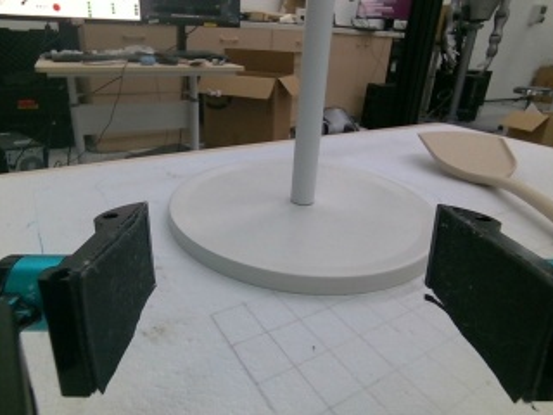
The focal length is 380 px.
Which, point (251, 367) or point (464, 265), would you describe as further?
point (251, 367)

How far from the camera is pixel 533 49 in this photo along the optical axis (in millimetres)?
3680

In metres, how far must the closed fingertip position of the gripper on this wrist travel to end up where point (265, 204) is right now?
0.180

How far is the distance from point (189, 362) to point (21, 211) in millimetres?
209

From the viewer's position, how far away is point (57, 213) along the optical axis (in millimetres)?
280

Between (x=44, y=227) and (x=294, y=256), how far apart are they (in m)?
0.183

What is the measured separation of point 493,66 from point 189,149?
10.684 ft

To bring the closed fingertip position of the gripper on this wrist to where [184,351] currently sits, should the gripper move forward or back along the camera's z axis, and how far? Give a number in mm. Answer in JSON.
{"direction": "forward", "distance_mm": 55}

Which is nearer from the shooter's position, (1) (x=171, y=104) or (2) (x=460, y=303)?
(2) (x=460, y=303)

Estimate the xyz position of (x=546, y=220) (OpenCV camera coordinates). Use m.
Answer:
(0.229, 0.011, 0.330)

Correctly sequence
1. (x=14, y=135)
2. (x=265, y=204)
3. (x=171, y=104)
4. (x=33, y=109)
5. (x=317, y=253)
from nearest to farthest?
(x=317, y=253)
(x=265, y=204)
(x=14, y=135)
(x=171, y=104)
(x=33, y=109)

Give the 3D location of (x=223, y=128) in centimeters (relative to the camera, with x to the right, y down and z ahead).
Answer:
(-34.0, -50.4, 238.1)

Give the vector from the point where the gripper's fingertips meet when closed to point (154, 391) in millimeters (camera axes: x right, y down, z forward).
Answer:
(-53, 68, 35)

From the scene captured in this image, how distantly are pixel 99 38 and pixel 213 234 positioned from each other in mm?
2284

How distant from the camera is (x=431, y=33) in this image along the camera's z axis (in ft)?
4.432

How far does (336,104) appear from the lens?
3.112 metres

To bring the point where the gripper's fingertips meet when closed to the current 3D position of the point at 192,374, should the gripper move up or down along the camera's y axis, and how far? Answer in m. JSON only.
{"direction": "down", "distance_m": 0.065}

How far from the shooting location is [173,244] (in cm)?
25.0

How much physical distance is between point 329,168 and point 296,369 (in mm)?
248

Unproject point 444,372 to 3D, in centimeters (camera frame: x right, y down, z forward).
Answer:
(7.4, 7.3, 17.0)

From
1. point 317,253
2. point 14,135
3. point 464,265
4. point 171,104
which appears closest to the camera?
point 464,265

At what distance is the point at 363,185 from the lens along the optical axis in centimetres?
34.5

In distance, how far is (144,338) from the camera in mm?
173

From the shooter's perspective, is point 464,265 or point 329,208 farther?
point 329,208

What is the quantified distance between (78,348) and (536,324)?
8.0 cm

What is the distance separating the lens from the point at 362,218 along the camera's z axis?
11.15 inches

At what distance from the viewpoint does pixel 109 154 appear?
2.254 metres
